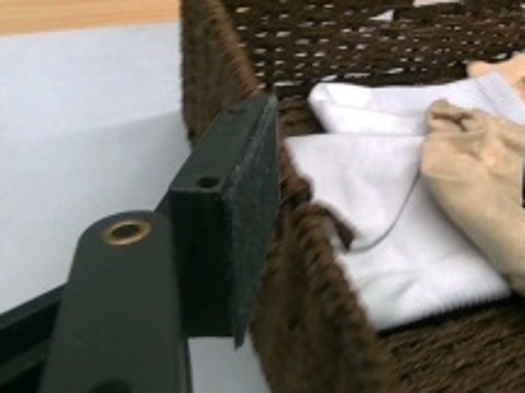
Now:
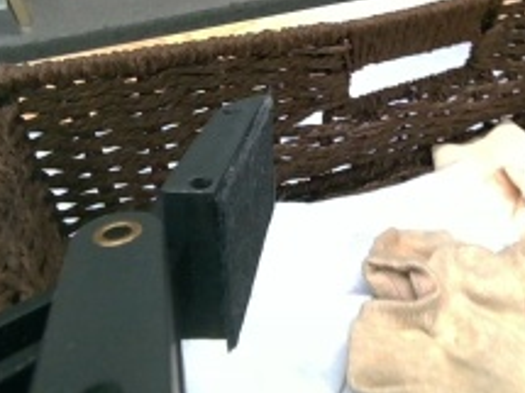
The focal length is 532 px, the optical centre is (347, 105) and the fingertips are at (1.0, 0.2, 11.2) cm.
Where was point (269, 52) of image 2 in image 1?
out of view
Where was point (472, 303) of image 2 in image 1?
[506, 147]
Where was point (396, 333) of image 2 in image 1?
[454, 155]
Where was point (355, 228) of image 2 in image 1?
[410, 107]
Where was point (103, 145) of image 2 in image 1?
[239, 4]
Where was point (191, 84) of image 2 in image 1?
out of view
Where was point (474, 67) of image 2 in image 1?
out of view
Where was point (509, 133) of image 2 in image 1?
out of view
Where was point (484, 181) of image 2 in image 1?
[510, 87]
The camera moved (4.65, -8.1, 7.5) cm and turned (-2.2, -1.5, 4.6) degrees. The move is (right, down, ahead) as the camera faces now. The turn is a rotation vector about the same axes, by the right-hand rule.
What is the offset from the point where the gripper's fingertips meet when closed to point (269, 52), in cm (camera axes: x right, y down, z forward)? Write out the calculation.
In image 1: out of view, so can't triangulate
Depth ≈ 23.3 cm
Right of the camera = (x − centre x) × depth ÷ focal length = (269 − 347) × 23.3 ÷ 532 = -3.4 cm
Down from the camera = (y − centre y) × depth ÷ focal length = (52 − 105) × 23.3 ÷ 532 = -2.3 cm
From the fingertips = (right, down, depth) − fingertips = (-3.4, -2.3, 23.3) − (1.0, 0.2, 11.2) = (-4.4, -2.5, 12.1) cm
Between the fingers? no
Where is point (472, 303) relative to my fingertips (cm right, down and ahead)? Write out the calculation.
In image 1: (506, 147)
Lens distortion: small
With the camera's turn undone = (506, 147) rotated by (2.2, 1.5, -4.6) degrees = (523, 113)
Parallax in y = 113 − 303 = -190 px
Pixels from centre = 113 − 105 = 8 px
Depth = (focal length × move down − pixels from centre × move ahead) ÷ parallax = (532 × (-8.1) − 8 × 7.5) ÷ (-190) = (-4309.2 − 60) ÷ (-190) = -4369.2 ÷ (-190) = 23.0 cm
Right of the camera = (x − centre x) × depth ÷ focal length = (472 − 347) × 23.0 ÷ 532 = 5.4 cm
Down from the camera = (y − centre y) × depth ÷ focal length = (303 − 105) × 23.0 ÷ 532 = 8.6 cm
From the fingertips = (right, down, depth) − fingertips = (5.4, 8.6, 23.0) − (1.0, 0.2, 11.2) = (4.4, 8.4, 11.8) cm
Between the fingers? no
